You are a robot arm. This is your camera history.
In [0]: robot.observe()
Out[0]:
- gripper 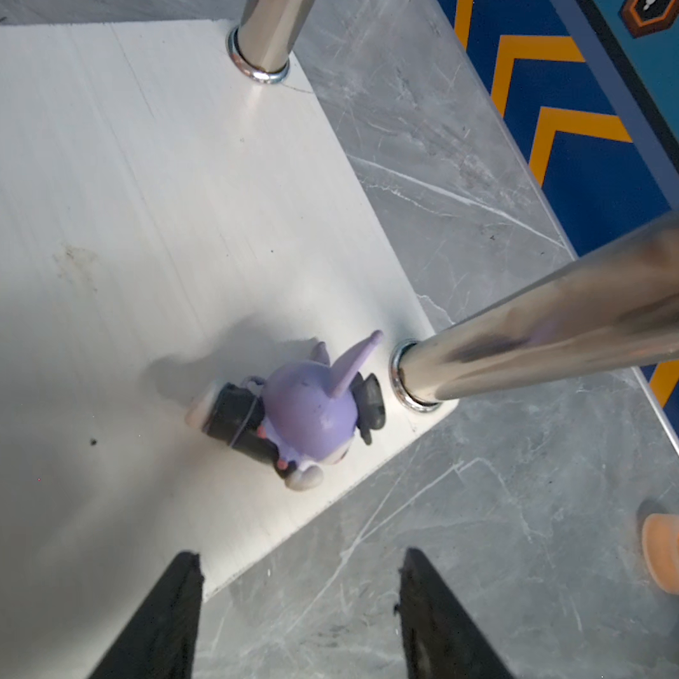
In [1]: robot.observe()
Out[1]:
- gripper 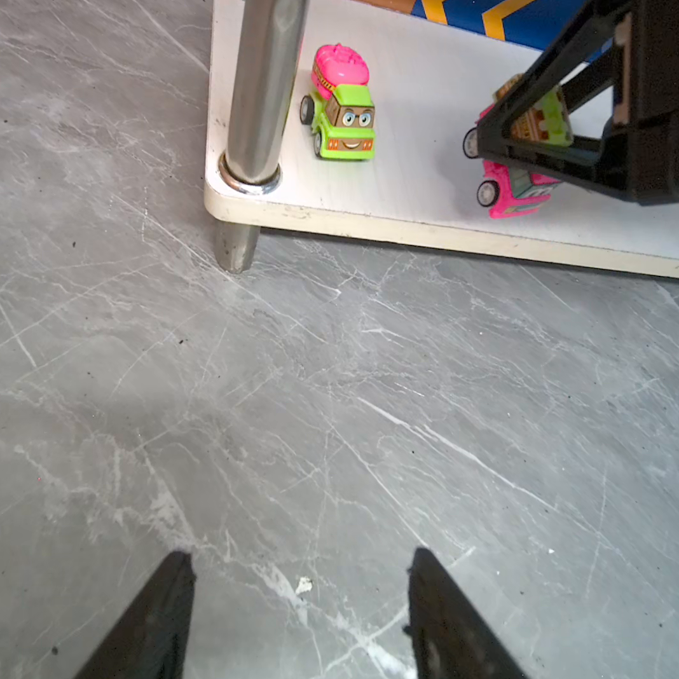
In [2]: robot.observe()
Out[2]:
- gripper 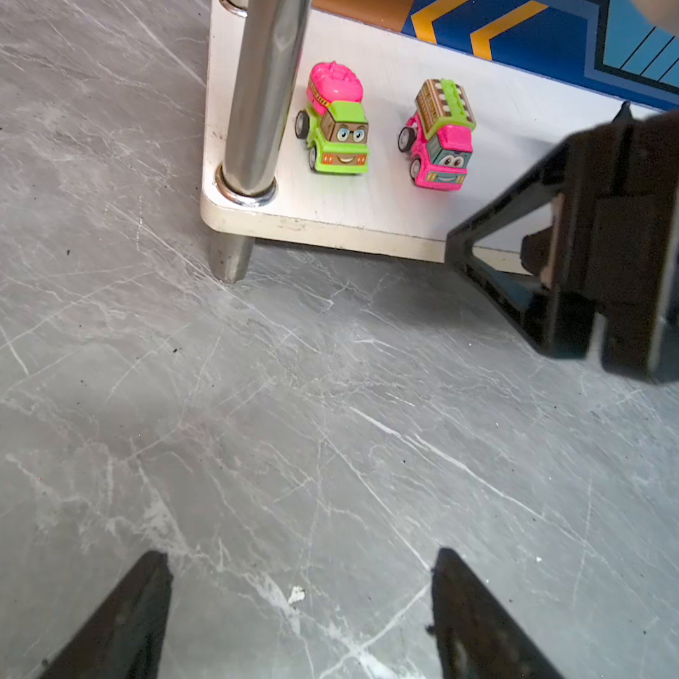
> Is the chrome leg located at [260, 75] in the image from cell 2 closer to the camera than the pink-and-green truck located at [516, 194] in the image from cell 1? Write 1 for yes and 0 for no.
1
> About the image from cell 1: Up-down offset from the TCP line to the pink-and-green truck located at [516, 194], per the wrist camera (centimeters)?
up by 5.2
